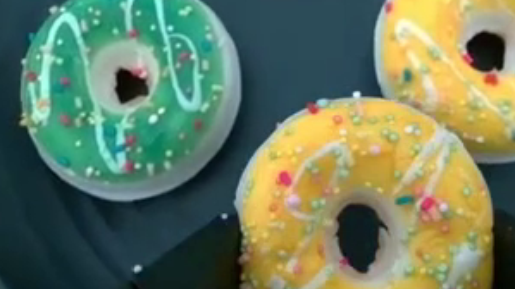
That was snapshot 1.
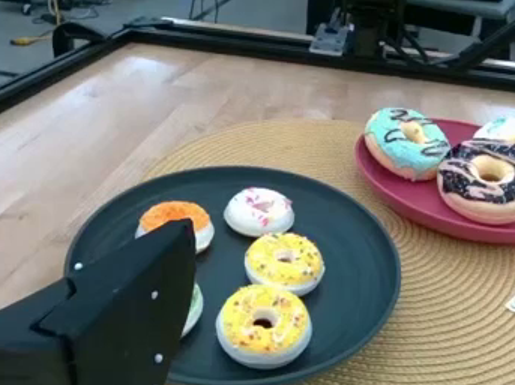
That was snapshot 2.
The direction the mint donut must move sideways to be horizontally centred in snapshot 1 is right.
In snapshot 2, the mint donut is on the right.
